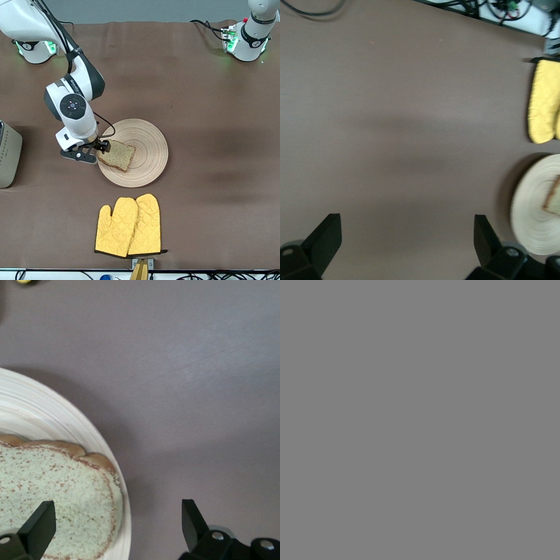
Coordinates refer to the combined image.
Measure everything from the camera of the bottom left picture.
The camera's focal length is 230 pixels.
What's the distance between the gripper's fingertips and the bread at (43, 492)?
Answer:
72 millimetres
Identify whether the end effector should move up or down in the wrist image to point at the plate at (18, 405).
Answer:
Up
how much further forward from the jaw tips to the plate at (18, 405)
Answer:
47 millimetres
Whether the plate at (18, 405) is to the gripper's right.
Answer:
Nope
